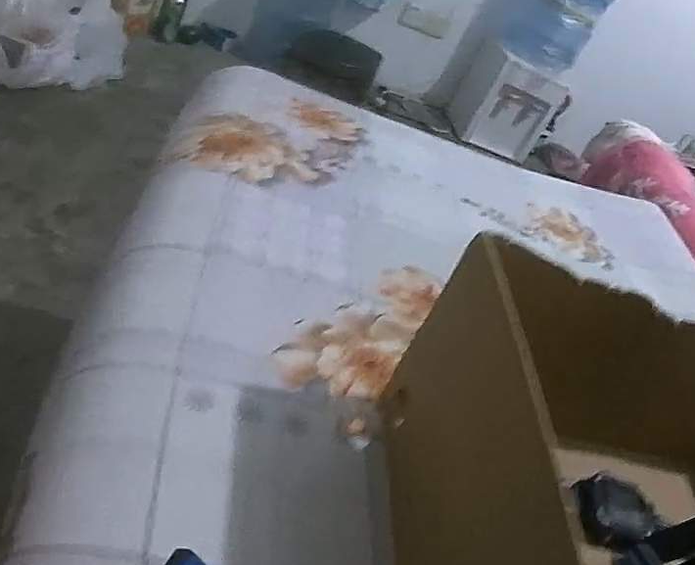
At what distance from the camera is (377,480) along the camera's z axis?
27.1 centimetres

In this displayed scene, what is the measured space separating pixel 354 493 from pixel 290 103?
421mm

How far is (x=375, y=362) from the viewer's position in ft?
1.095

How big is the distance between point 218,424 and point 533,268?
0.524 feet

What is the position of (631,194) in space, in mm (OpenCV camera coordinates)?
(420, -147, 830)

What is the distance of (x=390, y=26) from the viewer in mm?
1986

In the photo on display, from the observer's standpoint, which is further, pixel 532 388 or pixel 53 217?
pixel 53 217

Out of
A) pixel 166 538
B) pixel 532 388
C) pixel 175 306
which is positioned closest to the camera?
pixel 532 388

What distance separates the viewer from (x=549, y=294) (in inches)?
10.87

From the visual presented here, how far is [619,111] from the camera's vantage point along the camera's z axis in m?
2.080

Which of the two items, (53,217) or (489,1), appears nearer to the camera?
(53,217)

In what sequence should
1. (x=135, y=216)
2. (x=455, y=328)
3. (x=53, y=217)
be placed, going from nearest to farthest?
(x=455, y=328) < (x=135, y=216) < (x=53, y=217)

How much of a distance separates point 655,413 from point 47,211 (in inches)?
41.76

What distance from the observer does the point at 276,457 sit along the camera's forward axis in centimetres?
26.1

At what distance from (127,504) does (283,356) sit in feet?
0.391

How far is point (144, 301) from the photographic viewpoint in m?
0.305

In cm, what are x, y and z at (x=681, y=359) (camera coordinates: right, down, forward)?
(19.3, 3.9, 30.8)

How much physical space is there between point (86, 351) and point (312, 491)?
0.132 meters

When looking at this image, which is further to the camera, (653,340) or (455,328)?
(653,340)

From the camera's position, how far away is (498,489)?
18.0 cm

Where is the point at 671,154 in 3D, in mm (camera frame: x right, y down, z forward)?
(531, -238, 893)

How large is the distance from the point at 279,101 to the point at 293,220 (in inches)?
8.21

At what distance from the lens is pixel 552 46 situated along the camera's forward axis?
1.830 m
